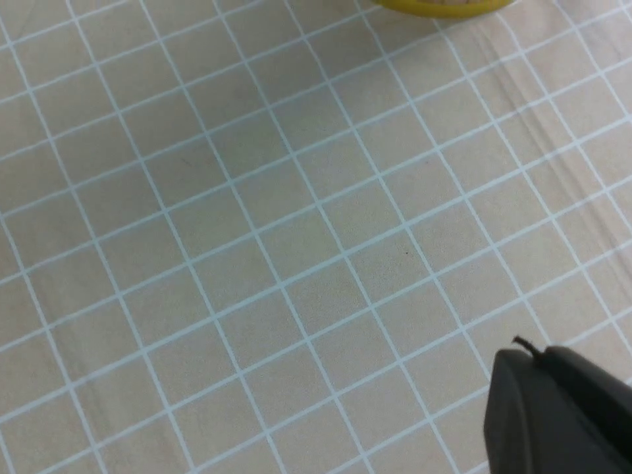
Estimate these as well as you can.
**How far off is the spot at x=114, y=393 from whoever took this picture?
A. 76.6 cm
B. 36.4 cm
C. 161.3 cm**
B.

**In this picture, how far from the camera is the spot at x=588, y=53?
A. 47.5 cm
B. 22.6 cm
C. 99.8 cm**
A.

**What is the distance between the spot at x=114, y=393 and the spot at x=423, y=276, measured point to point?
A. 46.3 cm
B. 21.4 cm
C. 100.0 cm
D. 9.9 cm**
B.

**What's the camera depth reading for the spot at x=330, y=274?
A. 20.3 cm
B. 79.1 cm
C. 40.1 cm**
C.

